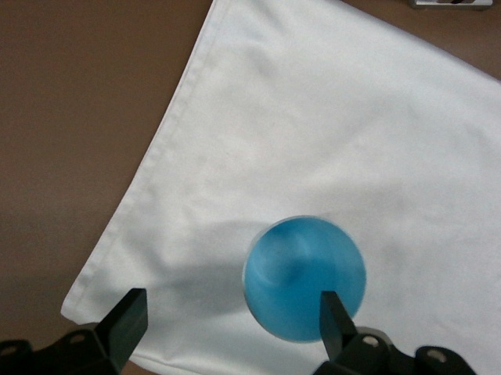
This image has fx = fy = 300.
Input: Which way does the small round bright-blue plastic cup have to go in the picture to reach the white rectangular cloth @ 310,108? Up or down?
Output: up
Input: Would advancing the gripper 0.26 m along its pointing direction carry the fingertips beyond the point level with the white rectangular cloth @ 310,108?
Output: yes
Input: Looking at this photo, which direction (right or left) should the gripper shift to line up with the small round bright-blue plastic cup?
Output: right
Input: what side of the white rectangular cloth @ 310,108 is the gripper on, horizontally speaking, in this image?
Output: left
